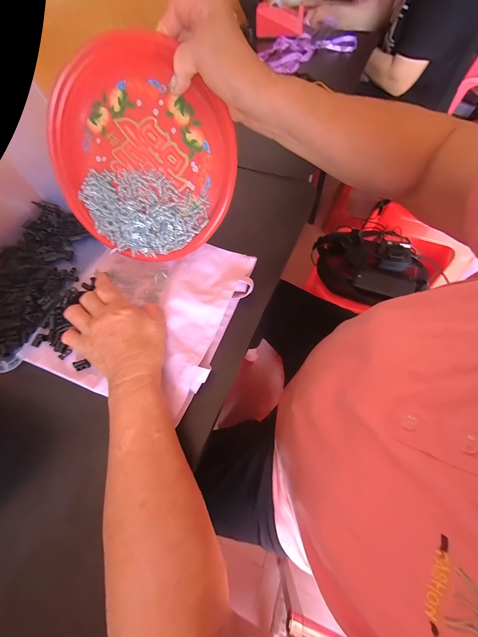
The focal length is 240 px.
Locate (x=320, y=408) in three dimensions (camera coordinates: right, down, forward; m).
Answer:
(0.093, 0.103, 0.280)

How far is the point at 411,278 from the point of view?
0.668 m

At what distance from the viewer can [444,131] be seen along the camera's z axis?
0.860ft

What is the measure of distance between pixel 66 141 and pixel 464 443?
1.680ft

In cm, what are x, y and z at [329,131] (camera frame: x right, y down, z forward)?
(10.1, -21.0, 27.4)

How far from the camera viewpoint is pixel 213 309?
1.041ft

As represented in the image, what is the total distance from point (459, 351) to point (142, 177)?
395 millimetres

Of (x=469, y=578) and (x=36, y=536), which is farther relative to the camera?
(x=36, y=536)

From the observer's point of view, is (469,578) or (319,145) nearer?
(469,578)

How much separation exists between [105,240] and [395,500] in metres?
0.426

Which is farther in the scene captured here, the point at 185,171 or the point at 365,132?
the point at 185,171

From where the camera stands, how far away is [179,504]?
20.6 cm

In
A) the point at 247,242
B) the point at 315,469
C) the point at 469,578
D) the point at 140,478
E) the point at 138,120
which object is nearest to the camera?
the point at 469,578

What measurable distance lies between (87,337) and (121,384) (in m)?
0.080

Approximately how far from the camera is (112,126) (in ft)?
1.030

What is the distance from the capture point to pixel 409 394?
20.2 cm

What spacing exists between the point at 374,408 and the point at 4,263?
549 mm

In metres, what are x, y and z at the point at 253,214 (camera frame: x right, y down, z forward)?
(0.032, -0.231, 0.542)

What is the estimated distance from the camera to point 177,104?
29.5cm

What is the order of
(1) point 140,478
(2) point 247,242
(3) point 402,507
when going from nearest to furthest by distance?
1. (3) point 402,507
2. (1) point 140,478
3. (2) point 247,242

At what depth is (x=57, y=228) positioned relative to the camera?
0.424 m

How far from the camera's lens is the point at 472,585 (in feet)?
0.408

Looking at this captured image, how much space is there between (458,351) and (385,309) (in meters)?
0.085
